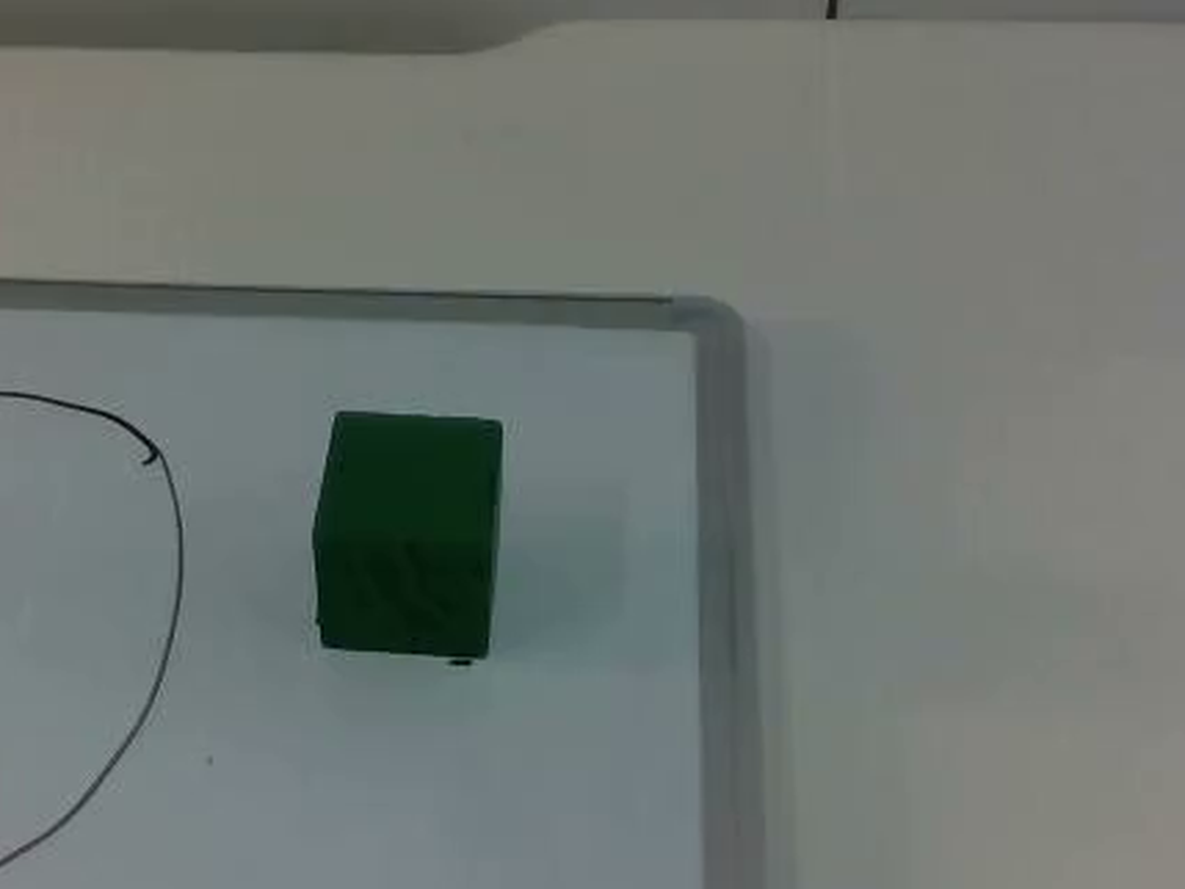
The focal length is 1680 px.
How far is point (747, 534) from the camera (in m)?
0.516
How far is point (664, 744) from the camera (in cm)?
46.4
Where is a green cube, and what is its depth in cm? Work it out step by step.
Position in the image: (410, 531)
Edges: (400, 652), (412, 415)
Size in pixels = sqrt((412 - 400)**2 + (652 - 415)**2) = 237 px
True size ~ 6.8 cm
Distance = focal length * true size / size in pixels = 1680 * 6.8 / 237 = 48.2 cm
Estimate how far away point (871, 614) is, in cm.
49.4
